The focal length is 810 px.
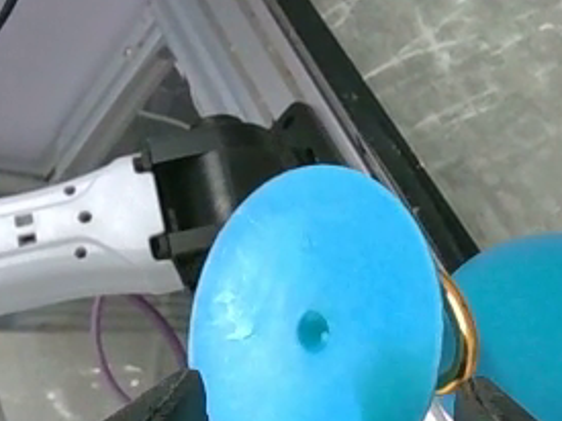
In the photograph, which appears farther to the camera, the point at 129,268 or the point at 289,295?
the point at 129,268

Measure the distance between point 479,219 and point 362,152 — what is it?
0.330ft

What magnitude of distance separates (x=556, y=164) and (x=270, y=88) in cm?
22.8

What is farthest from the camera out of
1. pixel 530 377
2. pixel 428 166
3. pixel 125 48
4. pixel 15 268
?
pixel 125 48

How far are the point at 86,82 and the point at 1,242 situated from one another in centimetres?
36.1

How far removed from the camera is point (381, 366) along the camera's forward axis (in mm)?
160

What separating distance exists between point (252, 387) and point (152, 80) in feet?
1.795

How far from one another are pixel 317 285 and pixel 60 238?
253 mm

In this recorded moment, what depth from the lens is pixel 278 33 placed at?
59.2cm

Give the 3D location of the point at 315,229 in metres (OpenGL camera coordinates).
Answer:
(0.008, -0.004, -0.177)

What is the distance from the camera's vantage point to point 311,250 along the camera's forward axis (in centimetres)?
17.7

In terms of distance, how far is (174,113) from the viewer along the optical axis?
704 mm

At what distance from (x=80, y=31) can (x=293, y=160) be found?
10.68 inches

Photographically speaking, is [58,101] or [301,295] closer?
[301,295]

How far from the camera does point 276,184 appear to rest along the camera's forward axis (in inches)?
7.35

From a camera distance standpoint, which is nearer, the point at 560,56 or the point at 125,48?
the point at 560,56

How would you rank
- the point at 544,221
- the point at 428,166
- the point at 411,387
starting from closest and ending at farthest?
the point at 411,387, the point at 544,221, the point at 428,166

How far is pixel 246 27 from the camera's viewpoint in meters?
0.613

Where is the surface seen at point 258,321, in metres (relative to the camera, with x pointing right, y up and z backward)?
(-0.005, -0.026, -0.185)

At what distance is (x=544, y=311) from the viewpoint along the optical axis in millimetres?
216

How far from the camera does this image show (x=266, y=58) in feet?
1.947

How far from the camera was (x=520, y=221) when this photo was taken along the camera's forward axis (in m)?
0.444

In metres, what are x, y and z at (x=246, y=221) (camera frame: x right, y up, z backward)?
(-0.008, -0.003, -0.193)
